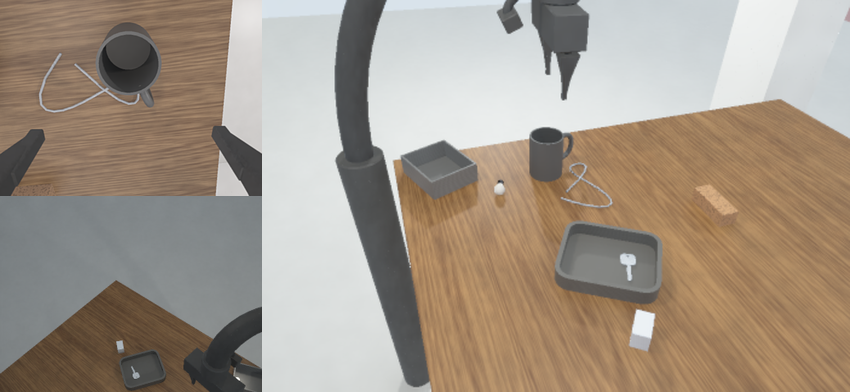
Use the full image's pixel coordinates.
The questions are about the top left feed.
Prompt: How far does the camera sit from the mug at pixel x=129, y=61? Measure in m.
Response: approximately 0.291m

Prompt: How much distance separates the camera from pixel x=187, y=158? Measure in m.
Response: approximately 0.371m

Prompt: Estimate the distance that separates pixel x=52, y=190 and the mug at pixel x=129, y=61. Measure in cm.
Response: approximately 28.2cm

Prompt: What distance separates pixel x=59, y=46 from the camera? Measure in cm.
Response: approximately 28.4cm

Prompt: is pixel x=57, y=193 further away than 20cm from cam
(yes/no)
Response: yes

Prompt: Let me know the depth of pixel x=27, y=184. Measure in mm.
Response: approximately 391mm

